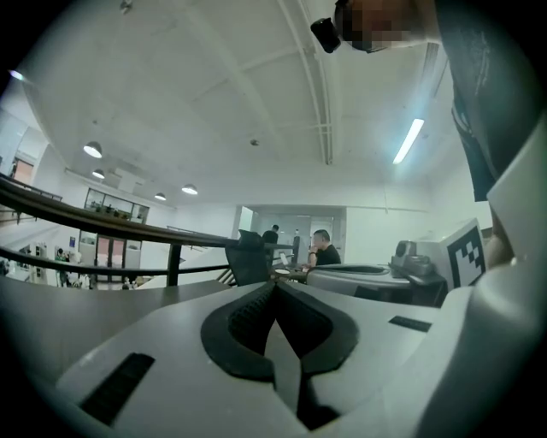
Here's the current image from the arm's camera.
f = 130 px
the spot at pixel (255, 133) observed depth = 2.77 m.
3D dist the spot at pixel (253, 174) to the spot at pixel (244, 128) = 1.51 m.
the spot at pixel (244, 128) range from camera = 2.65 m.
the spot at pixel (188, 171) camera depth = 4.19 m.
